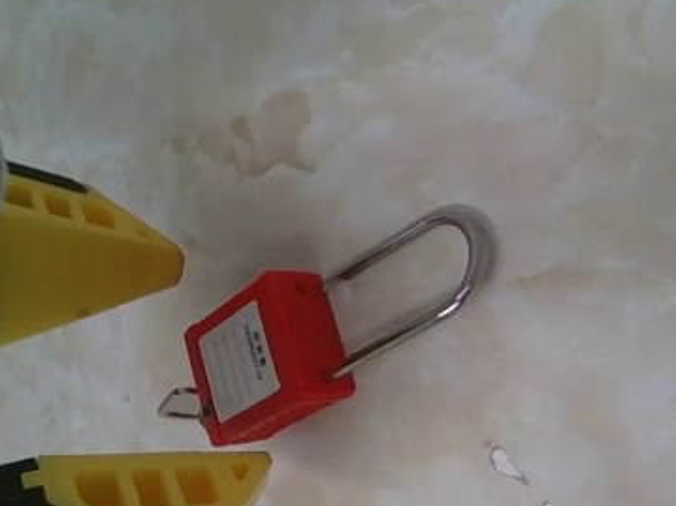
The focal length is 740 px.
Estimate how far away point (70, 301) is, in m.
0.228
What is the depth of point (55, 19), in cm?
32.9
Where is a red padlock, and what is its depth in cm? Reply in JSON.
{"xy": [268, 356], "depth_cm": 20.5}
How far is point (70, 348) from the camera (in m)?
0.320
